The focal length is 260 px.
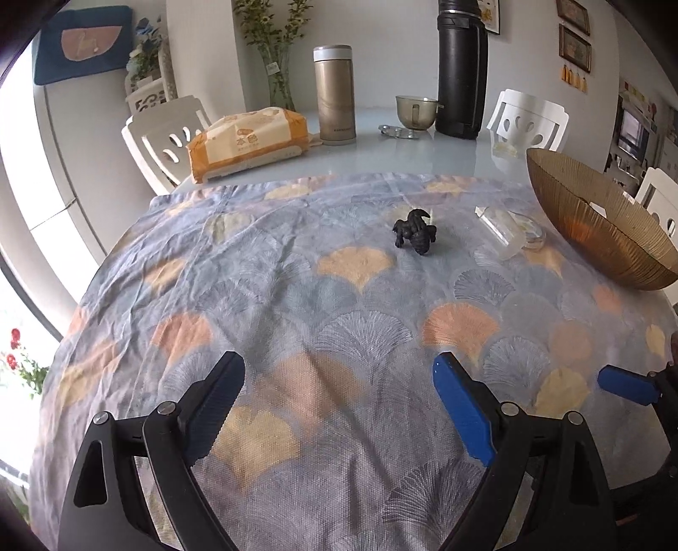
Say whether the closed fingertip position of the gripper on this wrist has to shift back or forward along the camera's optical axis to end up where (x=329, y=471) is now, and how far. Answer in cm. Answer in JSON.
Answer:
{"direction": "back", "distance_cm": 3.0}

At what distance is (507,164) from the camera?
0.378m

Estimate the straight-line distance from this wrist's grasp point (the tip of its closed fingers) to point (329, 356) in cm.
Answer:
1.6

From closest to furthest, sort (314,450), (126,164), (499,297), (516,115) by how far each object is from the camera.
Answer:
1. (314,450)
2. (499,297)
3. (516,115)
4. (126,164)

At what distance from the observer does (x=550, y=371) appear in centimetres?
12.0

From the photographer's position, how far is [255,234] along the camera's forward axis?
0.763 ft

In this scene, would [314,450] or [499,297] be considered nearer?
[314,450]

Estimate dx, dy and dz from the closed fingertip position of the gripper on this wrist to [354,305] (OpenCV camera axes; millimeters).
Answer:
(13, -20, 40)

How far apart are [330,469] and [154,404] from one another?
0.112 m

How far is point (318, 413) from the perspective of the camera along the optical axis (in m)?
0.121

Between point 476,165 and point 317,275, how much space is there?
0.352 meters

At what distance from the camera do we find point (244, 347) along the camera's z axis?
5.90 inches

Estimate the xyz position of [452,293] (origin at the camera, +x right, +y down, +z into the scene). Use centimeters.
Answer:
(8.3, 0.7, 17.3)

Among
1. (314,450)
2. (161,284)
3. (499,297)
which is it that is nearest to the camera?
(314,450)

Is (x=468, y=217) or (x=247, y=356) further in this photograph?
(x=468, y=217)

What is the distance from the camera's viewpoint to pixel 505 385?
12.1cm

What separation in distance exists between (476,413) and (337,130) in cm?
47.3

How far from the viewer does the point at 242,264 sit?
20.3cm

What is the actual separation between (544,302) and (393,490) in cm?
17.4

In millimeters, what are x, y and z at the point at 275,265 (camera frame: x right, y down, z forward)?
(-48, -14, 201)

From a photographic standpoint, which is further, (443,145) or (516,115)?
(516,115)

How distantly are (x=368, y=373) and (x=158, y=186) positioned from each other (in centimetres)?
57.3

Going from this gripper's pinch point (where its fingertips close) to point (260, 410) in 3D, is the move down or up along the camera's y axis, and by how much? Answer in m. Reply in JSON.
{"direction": "down", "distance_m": 0.033}

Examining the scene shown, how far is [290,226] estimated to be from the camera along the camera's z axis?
0.780ft

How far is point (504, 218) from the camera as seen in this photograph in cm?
21.5

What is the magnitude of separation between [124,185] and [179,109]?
471 mm

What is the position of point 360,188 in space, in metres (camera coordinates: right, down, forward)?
(0.028, -0.109, 0.286)
